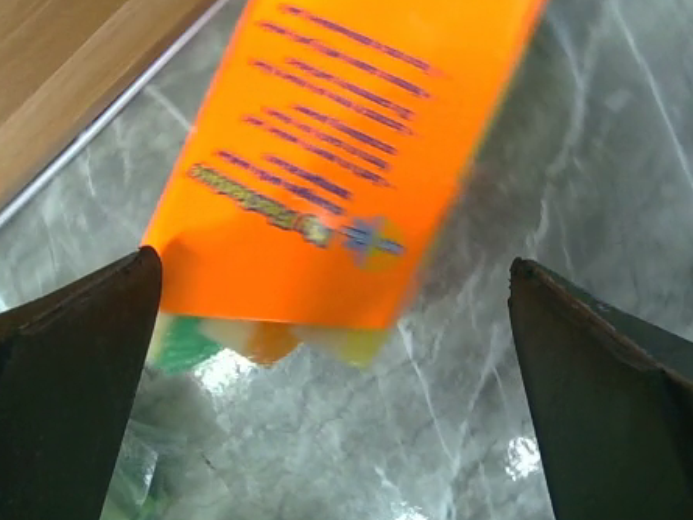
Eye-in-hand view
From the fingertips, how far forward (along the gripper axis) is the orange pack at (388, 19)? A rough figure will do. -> About 2 in, forward only.
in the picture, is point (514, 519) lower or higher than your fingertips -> Point (514, 519) is lower in the picture.
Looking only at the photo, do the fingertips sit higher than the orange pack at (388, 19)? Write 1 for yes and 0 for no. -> 0.
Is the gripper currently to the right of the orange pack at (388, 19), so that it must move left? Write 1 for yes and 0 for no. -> 0
